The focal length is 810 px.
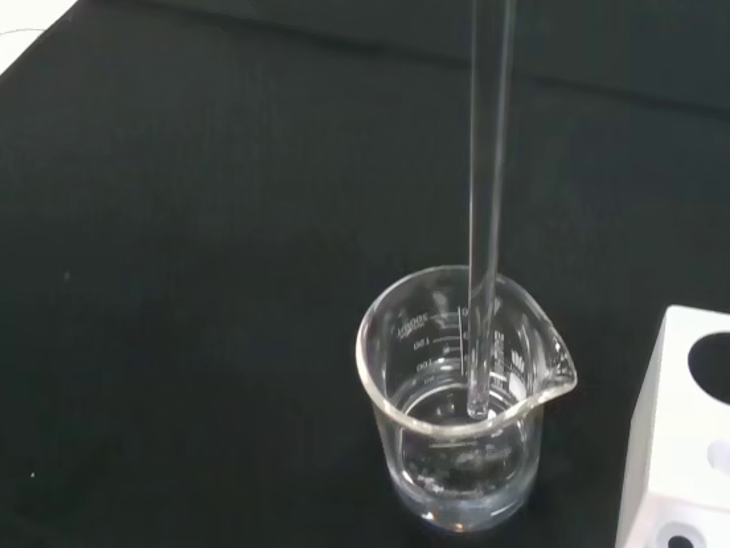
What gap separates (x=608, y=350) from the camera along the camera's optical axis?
379 millimetres

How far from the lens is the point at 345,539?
0.340 meters

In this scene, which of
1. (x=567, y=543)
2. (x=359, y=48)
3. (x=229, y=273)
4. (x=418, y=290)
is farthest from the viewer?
(x=359, y=48)

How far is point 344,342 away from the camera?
1.307 feet

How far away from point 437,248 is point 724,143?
172 millimetres

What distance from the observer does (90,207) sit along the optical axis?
474 mm

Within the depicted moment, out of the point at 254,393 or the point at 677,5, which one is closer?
the point at 254,393

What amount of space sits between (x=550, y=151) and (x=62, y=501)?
30.9cm

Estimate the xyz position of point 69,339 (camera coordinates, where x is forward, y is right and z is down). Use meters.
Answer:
(0.419, -0.151, 0.033)

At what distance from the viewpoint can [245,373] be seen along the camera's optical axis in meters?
0.394

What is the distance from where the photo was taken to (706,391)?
280 millimetres

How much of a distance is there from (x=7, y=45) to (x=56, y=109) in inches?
55.56

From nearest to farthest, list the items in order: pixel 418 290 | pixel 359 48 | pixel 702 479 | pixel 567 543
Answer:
1. pixel 702 479
2. pixel 418 290
3. pixel 567 543
4. pixel 359 48

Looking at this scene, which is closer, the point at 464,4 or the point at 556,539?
the point at 556,539

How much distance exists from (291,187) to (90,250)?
0.117 metres

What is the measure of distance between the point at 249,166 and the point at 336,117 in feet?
0.206

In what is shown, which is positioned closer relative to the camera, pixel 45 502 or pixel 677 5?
pixel 45 502

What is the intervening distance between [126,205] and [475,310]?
0.812 ft

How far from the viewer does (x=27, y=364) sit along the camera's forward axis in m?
0.412

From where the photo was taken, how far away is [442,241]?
0.429m

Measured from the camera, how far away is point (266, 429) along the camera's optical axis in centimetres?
37.5

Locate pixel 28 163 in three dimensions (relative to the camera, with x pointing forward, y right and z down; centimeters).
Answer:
(50.3, -20.6, -6.8)

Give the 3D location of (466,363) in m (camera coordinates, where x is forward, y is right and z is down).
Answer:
(0.342, 0.043, 0.038)
